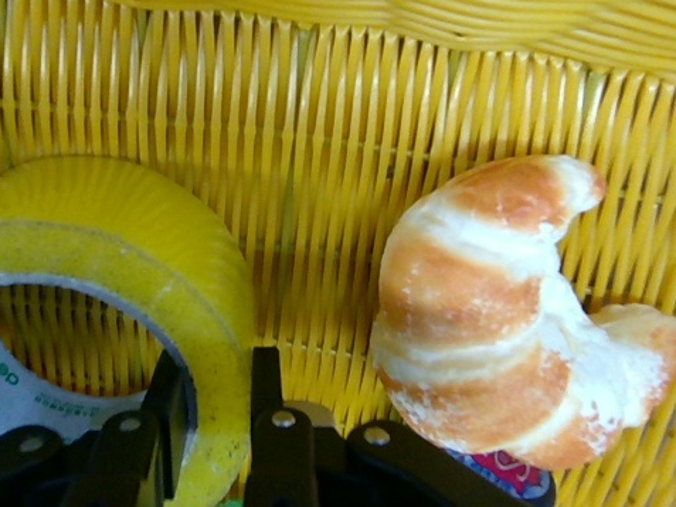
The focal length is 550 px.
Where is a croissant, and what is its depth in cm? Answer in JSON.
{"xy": [509, 315], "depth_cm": 13.8}
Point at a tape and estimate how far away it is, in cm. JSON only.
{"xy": [41, 315], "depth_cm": 18.8}
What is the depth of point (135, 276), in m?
0.122
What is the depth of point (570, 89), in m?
0.156
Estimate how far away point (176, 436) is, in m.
0.132
